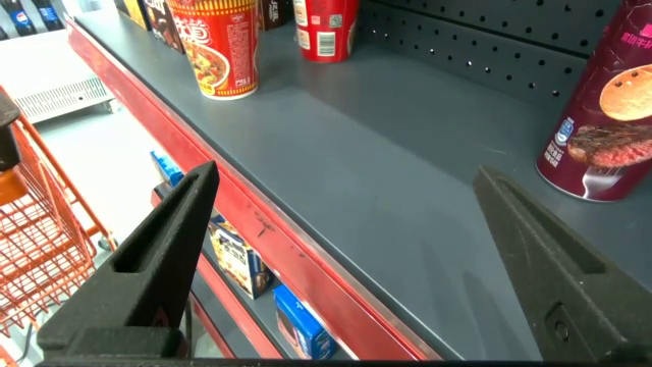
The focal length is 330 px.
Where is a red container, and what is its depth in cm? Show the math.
Pixel: (324, 16)
Edge pixels: (297, 31), (354, 31)
Size in the image = 354 - 297 = 57 px
Physical size ≈ 7.1 cm
Depth = focal length × physical size / size in the image = 330 × 7.1 / 57 = 41.1 cm
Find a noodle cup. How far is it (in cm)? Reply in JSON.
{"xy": [216, 24], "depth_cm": 30.1}
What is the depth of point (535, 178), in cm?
28.3
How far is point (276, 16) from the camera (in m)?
0.521
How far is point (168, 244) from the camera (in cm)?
8.1
